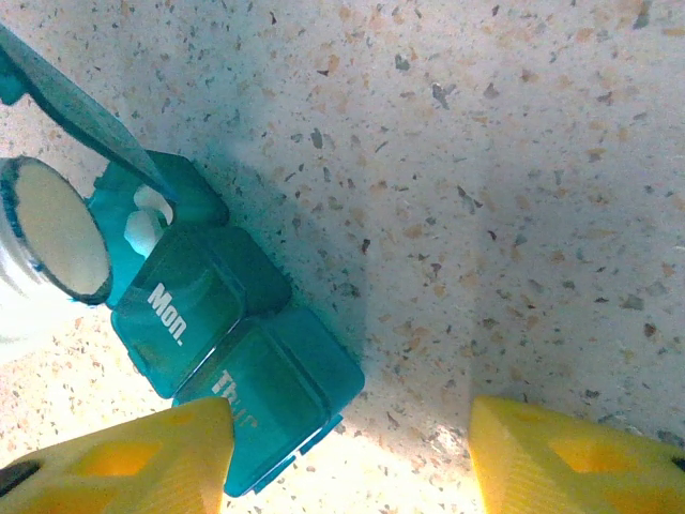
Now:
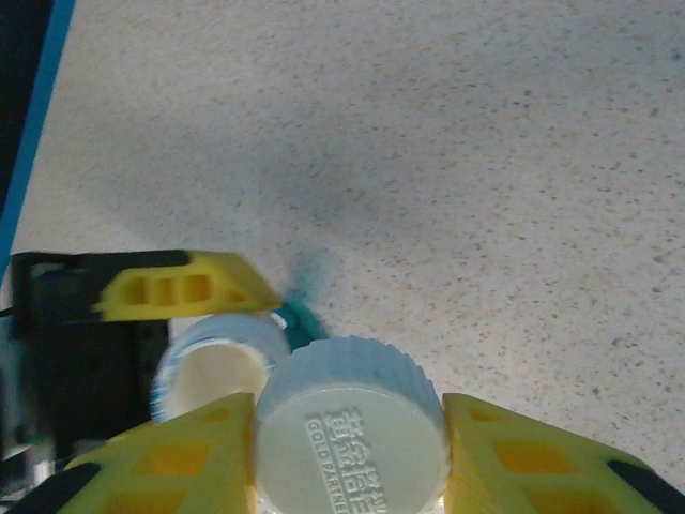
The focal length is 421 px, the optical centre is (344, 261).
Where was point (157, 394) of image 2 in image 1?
moved
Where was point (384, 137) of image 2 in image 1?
out of view
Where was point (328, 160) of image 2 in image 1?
out of view
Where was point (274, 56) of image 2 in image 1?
out of view
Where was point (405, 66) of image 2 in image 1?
out of view
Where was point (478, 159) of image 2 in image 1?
out of view
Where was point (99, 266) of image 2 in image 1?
moved
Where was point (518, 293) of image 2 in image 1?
out of view
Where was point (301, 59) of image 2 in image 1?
out of view
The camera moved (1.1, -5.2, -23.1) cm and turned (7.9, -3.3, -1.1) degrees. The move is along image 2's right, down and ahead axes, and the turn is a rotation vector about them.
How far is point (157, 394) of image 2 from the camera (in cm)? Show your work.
Match in image 1: it moved, so can't triangulate
Depth ≈ 11.6 cm
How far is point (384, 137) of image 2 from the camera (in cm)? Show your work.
Match in image 1: out of view, so can't triangulate
Depth ≈ 32.3 cm
